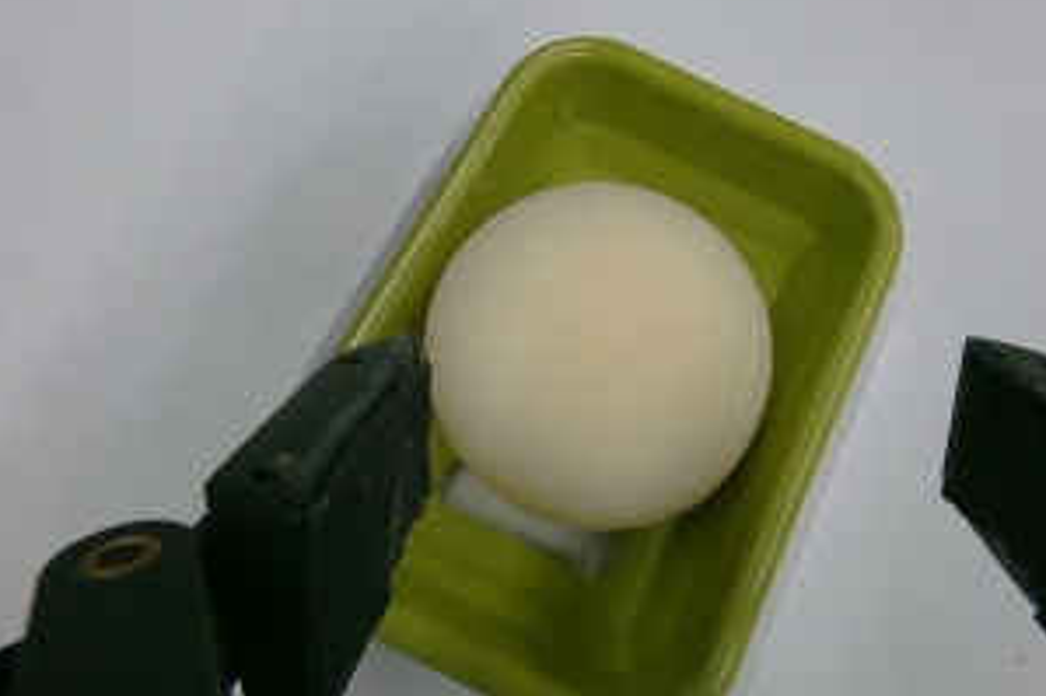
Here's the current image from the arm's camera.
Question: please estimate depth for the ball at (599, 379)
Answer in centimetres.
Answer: 13.8

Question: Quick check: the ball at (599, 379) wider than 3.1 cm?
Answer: yes

